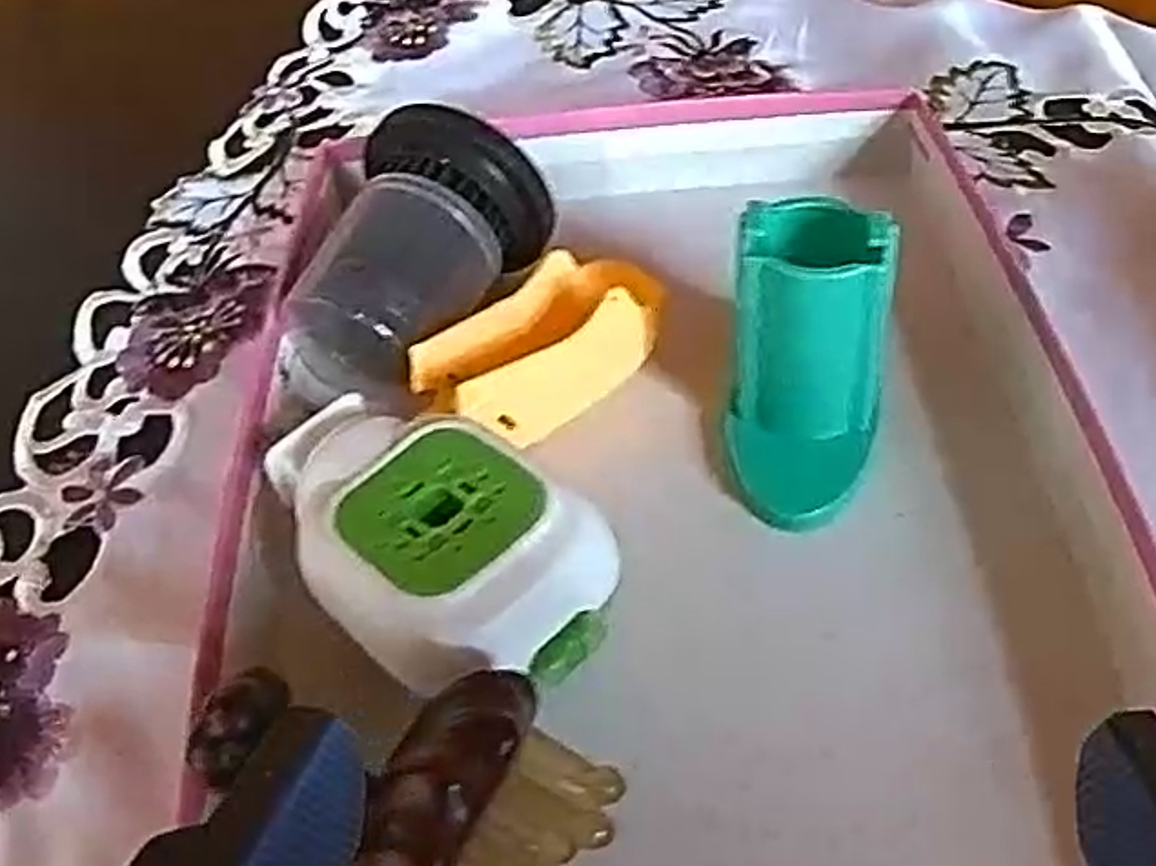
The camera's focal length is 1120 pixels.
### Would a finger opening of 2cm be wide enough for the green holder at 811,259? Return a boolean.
false

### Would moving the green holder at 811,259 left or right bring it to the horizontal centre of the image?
left

